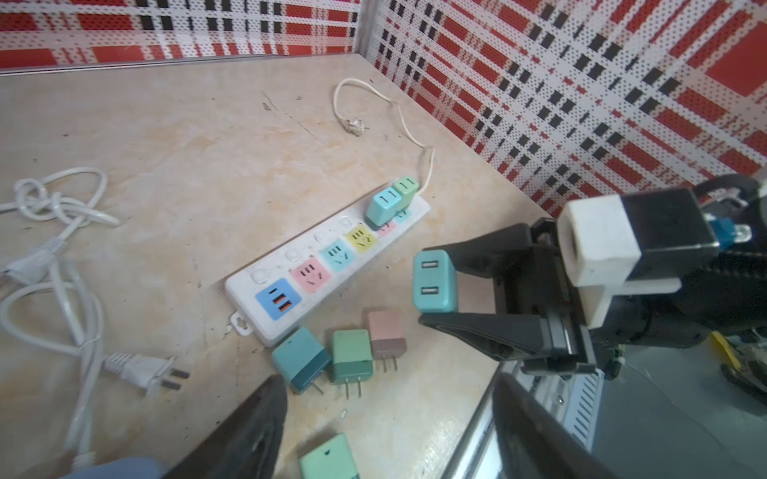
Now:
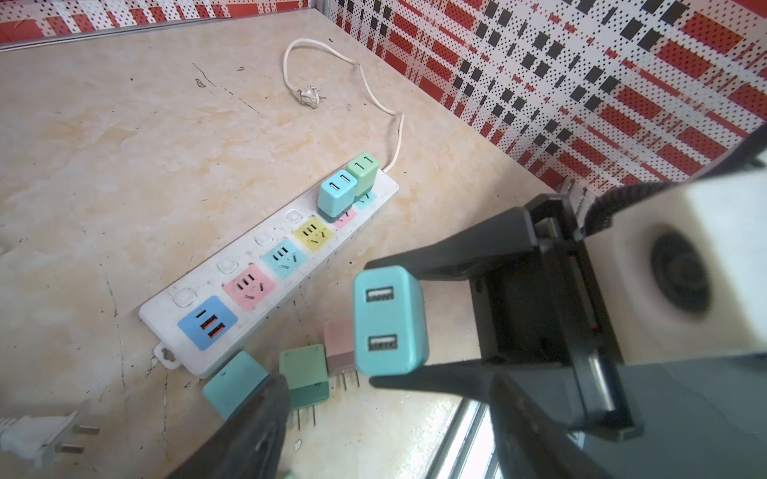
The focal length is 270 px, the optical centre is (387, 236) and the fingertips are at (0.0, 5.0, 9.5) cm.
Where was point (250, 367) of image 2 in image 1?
[310, 339]
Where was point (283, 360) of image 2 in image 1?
[336, 338]
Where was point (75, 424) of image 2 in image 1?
[173, 367]
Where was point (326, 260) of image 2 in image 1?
[370, 261]
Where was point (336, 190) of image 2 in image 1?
[385, 202]
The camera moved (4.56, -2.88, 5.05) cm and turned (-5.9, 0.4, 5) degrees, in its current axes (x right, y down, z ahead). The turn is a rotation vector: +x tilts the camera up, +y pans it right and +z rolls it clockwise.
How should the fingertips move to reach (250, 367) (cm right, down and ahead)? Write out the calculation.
Same point in image 1: (310, 339)
Lens distortion: small
Without the rotation = (310, 339) rotated by (5.9, -0.4, -5) degrees = (318, 315)
Parallax in x = 318 - 250 = 68 px
Pixels from centre = 318 - 387 = -69 px
Depth = (focal length * move right - pixels from centre * move ahead) / parallax = (270 * 4.56 - (-69) * 5.05) / 68 = (1231.2 - (-348.45)) / 68 = 1579.65 / 68 = 23.2 cm
Right of the camera: about -11.8 cm
Down from the camera: about 10.5 cm
From the fingertips = (right, down, depth) - fingertips = (-11.8, 10.5, 23.2) - (0.0, 5.0, 9.5) = (-11.8, 5.5, 13.7) cm
Between the fingers? no
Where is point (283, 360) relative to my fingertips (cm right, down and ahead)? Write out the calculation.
Same point in image 1: (336, 338)
Lens distortion: small
Without the rotation = (336, 338) rotated by (5.9, -0.4, -5) degrees = (343, 311)
Parallax in x = 343 - 283 = 60 px
Pixels from centre = 343 - 387 = -44 px
Depth = (focal length * move right - pixels from centre * move ahead) / parallax = (270 * 4.56 - (-44) * 5.05) / 60 = (1231.2 - (-222.2)) / 60 = 1453.4 / 60 = 24.2 cm
Right of the camera: about -9.4 cm
Down from the camera: about 10.4 cm
From the fingertips = (right, down, depth) - fingertips = (-9.4, 10.4, 24.2) - (0.0, 5.0, 9.5) = (-9.4, 5.4, 14.7) cm
Between the fingers? no
